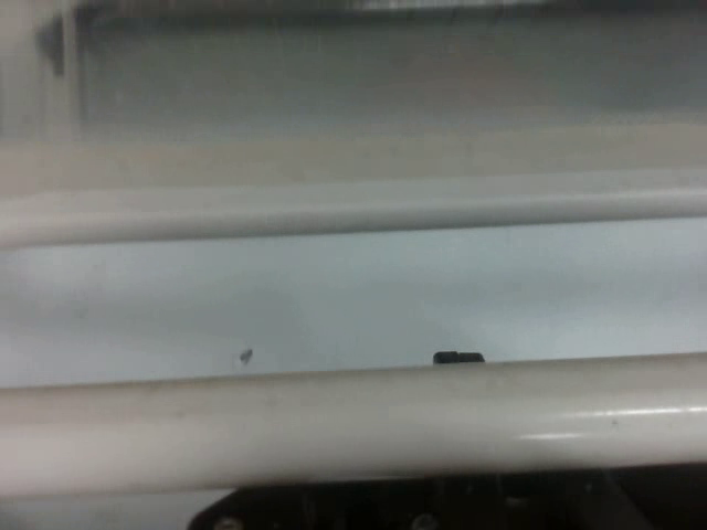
Is it more than 100mm from the camera to pixel (530, 103)? Return a boolean.
True
Where along the depth axis is pixel (544, 78), counting from the camera? [millimetres]
262mm
Camera-to-pixel (533, 274) range? [millimetres]
259mm
How far away does pixel (191, 267) sit from the point where this was shot? [millimetres]
253mm
Let me know the depth of pixel (194, 322). [millimetres]
255mm
